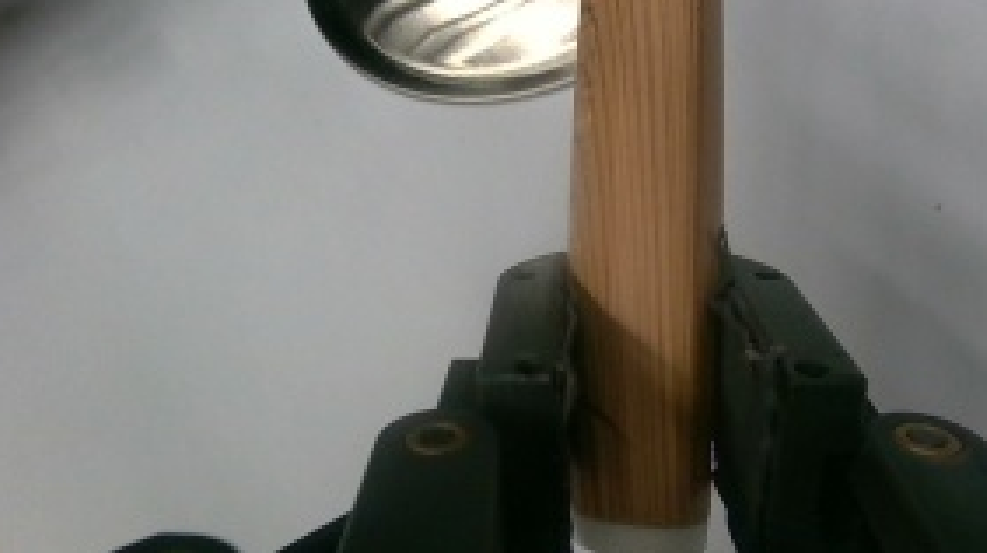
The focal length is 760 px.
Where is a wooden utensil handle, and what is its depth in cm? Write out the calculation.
Position in the image: (649, 131)
Endpoints: (572, 197), (722, 197)
Size in pixels = 722 - 572 = 150 px
Physical size ≈ 2.0 cm
Depth = focal length * physical size / size in pixels = 760 * 2.0 / 150 = 10.1 cm
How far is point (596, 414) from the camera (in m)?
0.096
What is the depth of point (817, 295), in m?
0.175
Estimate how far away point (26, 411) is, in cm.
23.0
